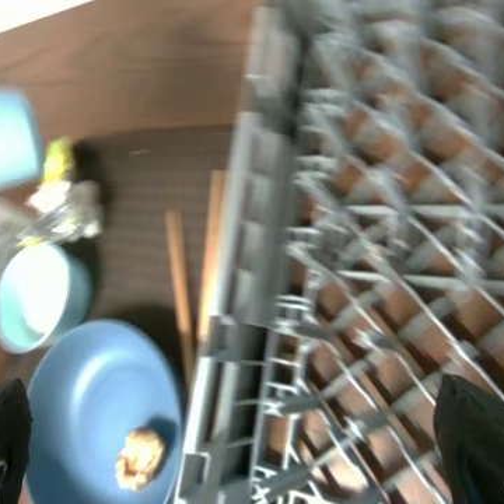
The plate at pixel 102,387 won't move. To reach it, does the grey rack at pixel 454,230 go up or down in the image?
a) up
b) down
b)
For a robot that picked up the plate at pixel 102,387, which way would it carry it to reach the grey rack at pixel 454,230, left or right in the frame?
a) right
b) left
a)
